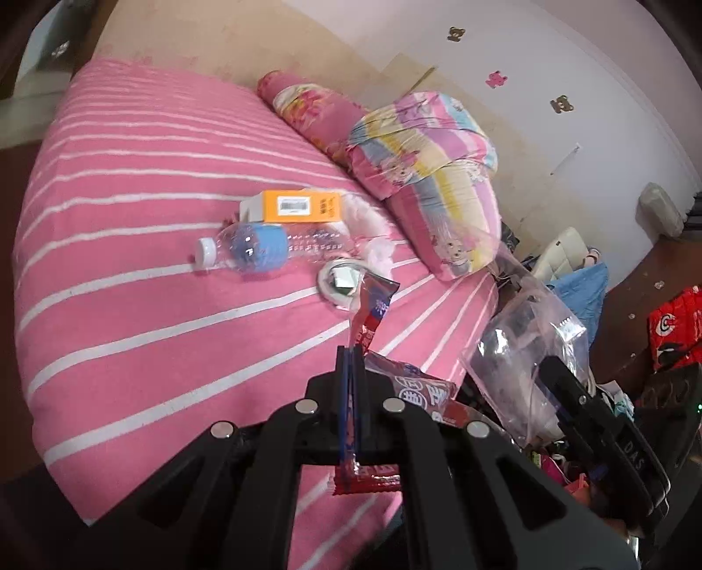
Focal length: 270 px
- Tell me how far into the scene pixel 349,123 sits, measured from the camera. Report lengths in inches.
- 32.0 inches
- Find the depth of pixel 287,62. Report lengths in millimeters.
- 1243 millimeters
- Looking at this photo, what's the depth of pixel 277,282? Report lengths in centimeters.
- 34.8 centimeters
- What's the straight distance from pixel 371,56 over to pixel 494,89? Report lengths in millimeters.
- 978 millimeters
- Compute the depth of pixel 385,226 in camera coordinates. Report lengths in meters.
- 0.464 meters
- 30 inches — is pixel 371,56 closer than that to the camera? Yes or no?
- No
